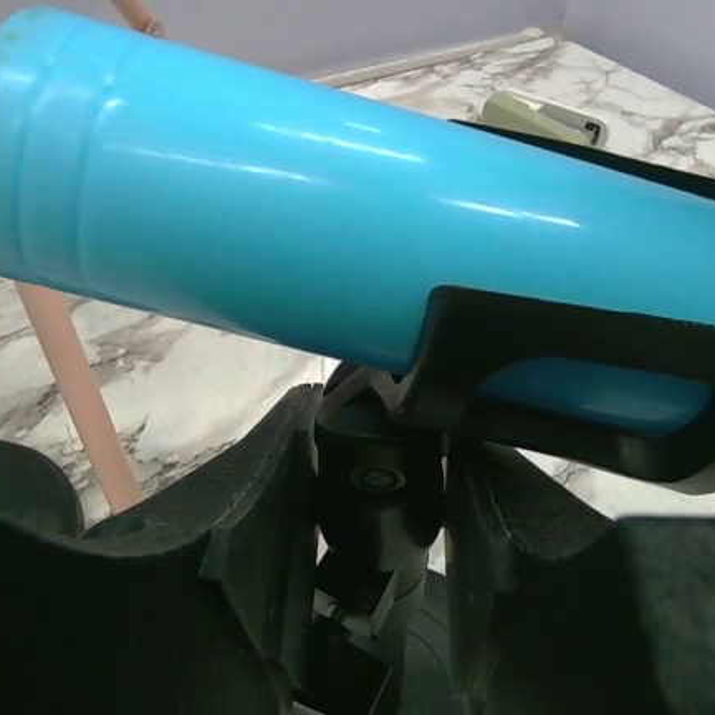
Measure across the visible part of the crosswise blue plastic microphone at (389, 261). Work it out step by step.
Real size ≈ 3.0 cm
Endpoints: (364, 365), (425, 117)
Apparent size = √((425 − 364)² + (365 − 117)²) = 255 px
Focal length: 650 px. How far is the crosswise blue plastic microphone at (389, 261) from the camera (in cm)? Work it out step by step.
Depth = focal length × real size / apparent size = 650 × 3.0 / 255 = 7.6 cm
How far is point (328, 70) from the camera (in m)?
0.647
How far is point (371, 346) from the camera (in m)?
0.076
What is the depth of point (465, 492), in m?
0.086
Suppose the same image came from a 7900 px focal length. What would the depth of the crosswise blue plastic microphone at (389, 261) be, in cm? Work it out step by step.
Depth = focal length × real size / apparent size = 7900 × 3.0 / 255 = 92.9 cm
